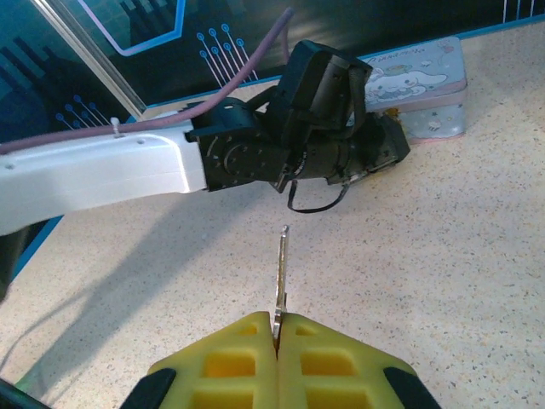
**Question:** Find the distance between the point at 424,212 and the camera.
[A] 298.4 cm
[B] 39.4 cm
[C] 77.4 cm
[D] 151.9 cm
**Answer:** [B] 39.4 cm

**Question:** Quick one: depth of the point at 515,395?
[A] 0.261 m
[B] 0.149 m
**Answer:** [A] 0.261 m

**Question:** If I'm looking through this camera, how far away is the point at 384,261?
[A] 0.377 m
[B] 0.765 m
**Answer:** [A] 0.377 m

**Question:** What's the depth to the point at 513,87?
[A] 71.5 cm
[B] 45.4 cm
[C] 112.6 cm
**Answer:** [B] 45.4 cm

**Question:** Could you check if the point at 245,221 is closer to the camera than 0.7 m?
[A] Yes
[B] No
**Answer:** [A] Yes

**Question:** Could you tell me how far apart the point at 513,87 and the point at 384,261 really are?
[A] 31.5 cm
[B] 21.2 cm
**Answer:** [A] 31.5 cm

